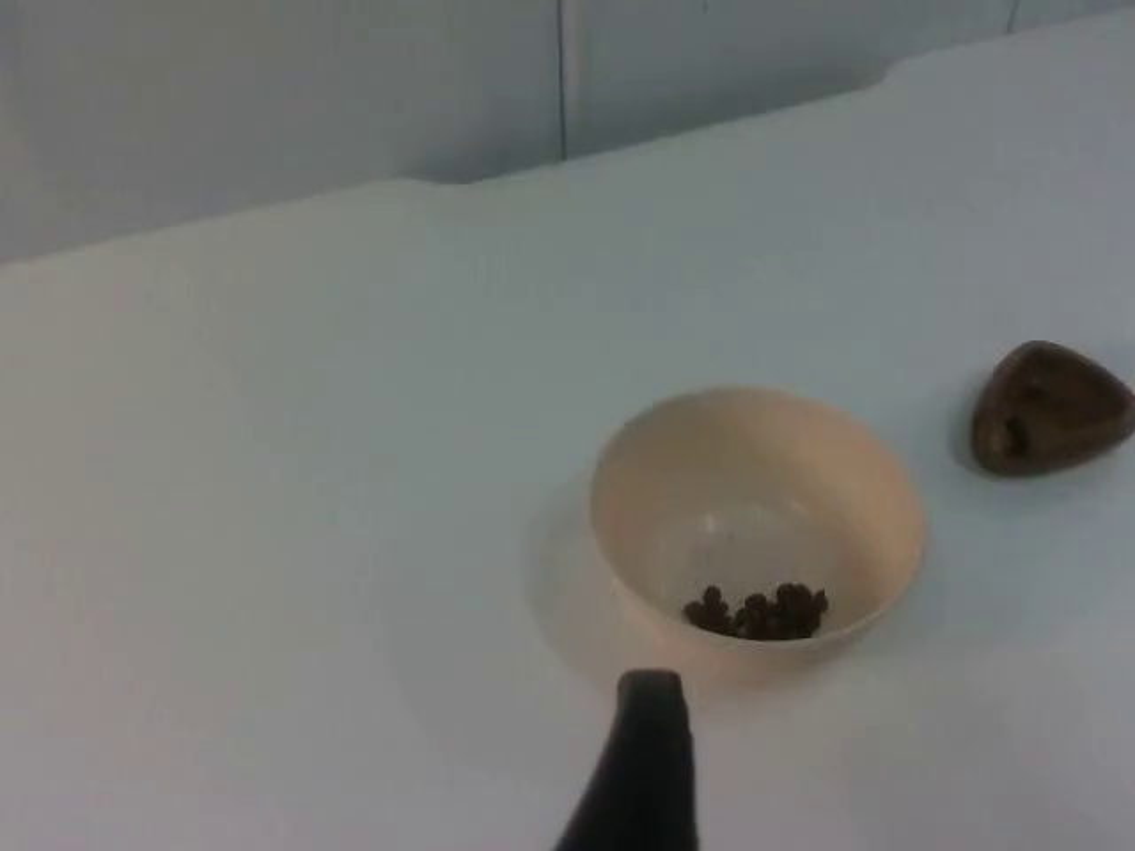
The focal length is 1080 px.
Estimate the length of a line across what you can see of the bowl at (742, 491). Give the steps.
Actual size ≈ 13.9 cm
Edge pixels: (610, 569), (904, 470)
Apparent size = sqrt((904 - 610)^2 + (569 - 470)^2) = 310 px
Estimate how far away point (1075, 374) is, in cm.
59.9
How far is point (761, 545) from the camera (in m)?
0.536
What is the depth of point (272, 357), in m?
0.646
